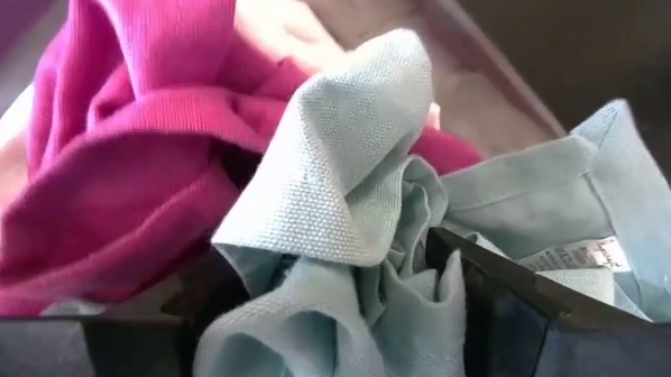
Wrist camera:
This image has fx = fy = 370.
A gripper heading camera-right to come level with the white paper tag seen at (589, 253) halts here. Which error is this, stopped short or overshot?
Stopped short.
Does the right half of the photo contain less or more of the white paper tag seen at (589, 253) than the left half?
More.
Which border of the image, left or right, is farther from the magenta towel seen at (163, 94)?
Right.
